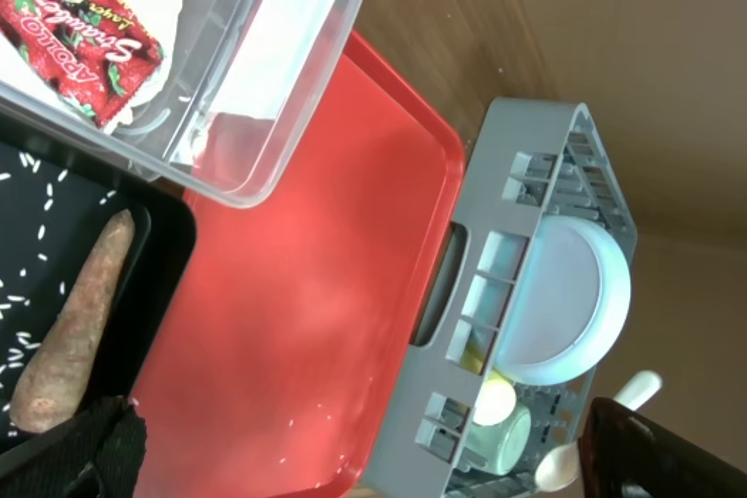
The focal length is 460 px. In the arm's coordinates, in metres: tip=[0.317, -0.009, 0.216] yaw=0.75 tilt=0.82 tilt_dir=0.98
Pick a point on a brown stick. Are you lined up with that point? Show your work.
Brown stick: pixel (51, 386)
Spot straight below the gripper: (55, 233)
Error right in the picture ≈ -0.019 m
Error up in the picture ≈ -0.074 m
Picture right, in the arm's axes = (cos(yaw), sin(yaw)) = (cos(0.75), sin(0.75)) = (0.732, 0.682)
Picture up, in the arm's axes = (-sin(yaw), cos(yaw)) = (-0.682, 0.732)
Move = error right × picture right + error up × picture up = -0.019 × (0.732, 0.682) + (-0.074) × (-0.682, 0.732) = (0.037, -0.067) m
Target = tip + move = (0.317, -0.009) + (0.037, -0.067) = (0.354, -0.076) m
Distance to move = √(0.037² + (-0.067)²) = 0.077 m
Lined up (within 0.02 m)? 0.077 ≥ 0.02, so no
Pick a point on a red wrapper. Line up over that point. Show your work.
Red wrapper: pixel (83, 41)
Spot straight below the gripper: (55, 233)
Error right in the picture ≈ 0.018 m
Error up in the picture ≈ 0.094 m
Picture right, in the arm's axes = (cos(yaw), sin(yaw)) = (cos(0.75), sin(0.75)) = (0.732, 0.682)
Picture up, in the arm's axes = (-sin(yaw), cos(yaw)) = (-0.682, 0.732)
Move = error right × picture right + error up × picture up = 0.018 × (0.732, 0.682) + 0.094 × (-0.682, 0.732) = (-0.051, 0.081) m
Target = tip + move = (0.317, -0.009) + (-0.051, 0.081) = (0.266, 0.072) m
Distance to move = √((-0.051)² + 0.081²) = 0.096 m
Lined up before the move (within 0.02 m)? 0.096 ≥ 0.02, so no
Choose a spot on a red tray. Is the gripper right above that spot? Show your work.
Red tray: pixel (263, 391)
Spot straight below the gripper: (55, 233)
Error right in the picture ≈ 0.128 m
Error up in the picture ≈ -0.157 m
Picture right, in the arm's axes = (cos(yaw), sin(yaw)) = (cos(0.75), sin(0.75)) = (0.732, 0.682)
Picture up, in the arm's axes = (-sin(yaw), cos(yaw)) = (-0.682, 0.732)
Move = error right × picture right + error up × picture up = 0.128 × (0.732, 0.682) + (-0.157) × (-0.682, 0.732) = (0.201, -0.028) m
Target = tip + move = (0.317, -0.009) + (0.201, -0.028) = (0.518, -0.037) m
Distance to move = √(0.201² + (-0.028)²) = 0.203 m
Lined up (within 0.02 m)? 0.203 ≥ 0.02, so no
